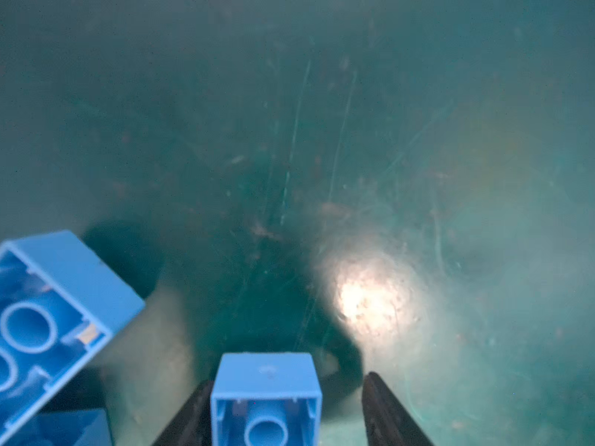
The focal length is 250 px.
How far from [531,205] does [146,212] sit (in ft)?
0.46

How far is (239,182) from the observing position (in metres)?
0.08

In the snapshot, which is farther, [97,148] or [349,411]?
[349,411]

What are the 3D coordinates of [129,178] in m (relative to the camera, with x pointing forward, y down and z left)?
(0.080, -0.014, 0.055)

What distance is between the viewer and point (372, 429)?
80 mm

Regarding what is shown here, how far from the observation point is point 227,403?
0.07 meters

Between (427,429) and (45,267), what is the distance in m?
0.15

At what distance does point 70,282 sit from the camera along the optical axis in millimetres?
64

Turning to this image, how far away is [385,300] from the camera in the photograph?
9.7 centimetres

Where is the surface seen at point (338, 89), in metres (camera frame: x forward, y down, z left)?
(0.083, -0.040, -0.013)

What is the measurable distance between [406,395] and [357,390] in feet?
0.07

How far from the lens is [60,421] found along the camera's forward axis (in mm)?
83

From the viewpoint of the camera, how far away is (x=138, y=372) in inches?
3.56

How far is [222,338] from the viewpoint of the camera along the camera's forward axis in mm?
92

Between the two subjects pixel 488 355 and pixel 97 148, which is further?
pixel 488 355

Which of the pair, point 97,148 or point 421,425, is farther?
point 421,425

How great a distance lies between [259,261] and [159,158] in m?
0.05
